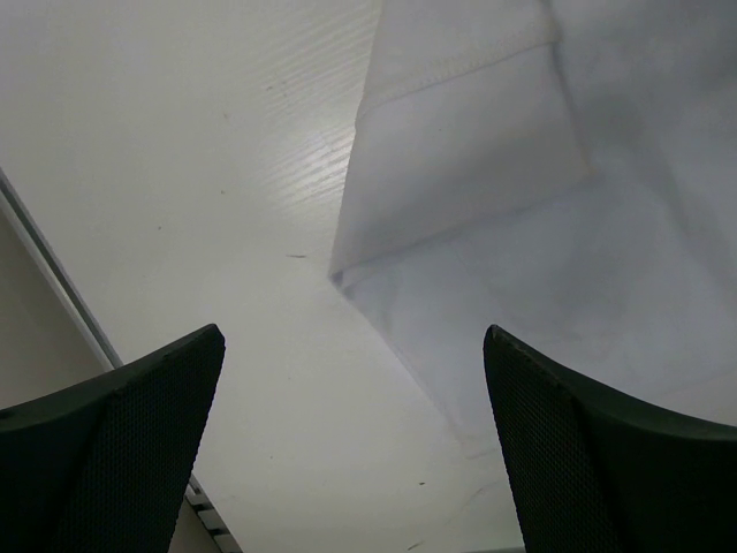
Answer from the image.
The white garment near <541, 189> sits 0.133m from the gripper's fingertips.
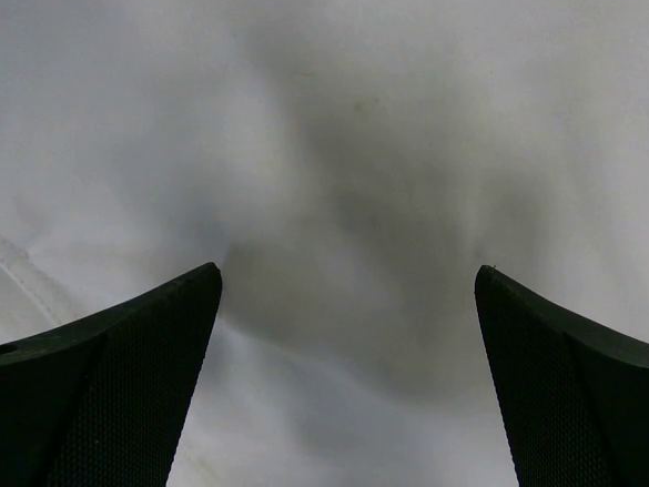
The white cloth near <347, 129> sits 0.048m from the gripper's fingertips.
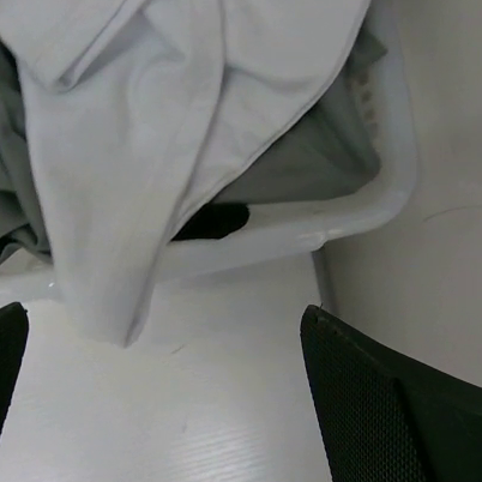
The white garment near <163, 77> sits 0.139m from the gripper's fingertips.
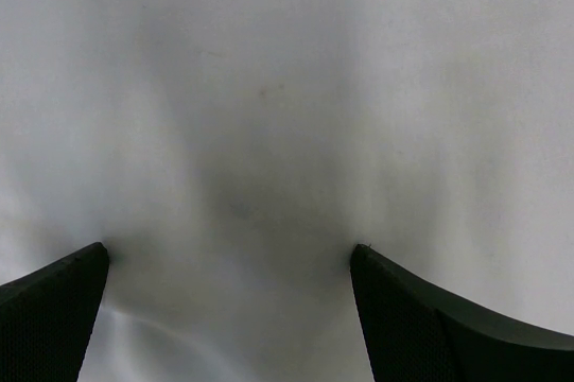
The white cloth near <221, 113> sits 0.050m from the gripper's fingertips.
